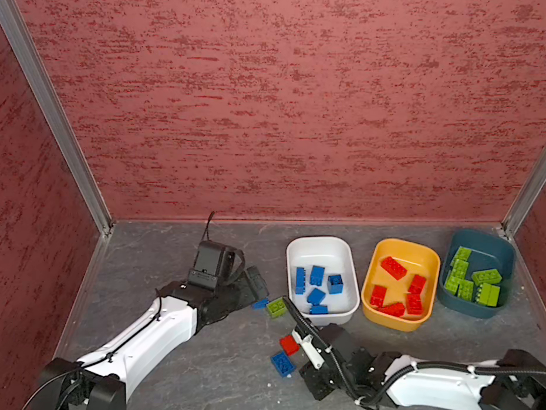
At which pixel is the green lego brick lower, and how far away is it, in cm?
(459, 272), 108.2 cm
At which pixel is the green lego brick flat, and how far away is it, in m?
(488, 276), 1.096 m
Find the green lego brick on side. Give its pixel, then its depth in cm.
(488, 295), 104.4 cm
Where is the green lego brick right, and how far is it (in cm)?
(461, 262), 110.7 cm
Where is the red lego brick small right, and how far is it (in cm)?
(390, 264), 112.2 cm
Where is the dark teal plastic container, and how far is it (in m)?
(477, 268), 1.092 m
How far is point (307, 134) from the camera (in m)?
1.04
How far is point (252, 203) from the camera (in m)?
1.22
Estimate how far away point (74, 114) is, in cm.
100.8
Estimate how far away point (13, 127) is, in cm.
86.3
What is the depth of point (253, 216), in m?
1.27
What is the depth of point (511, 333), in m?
1.02
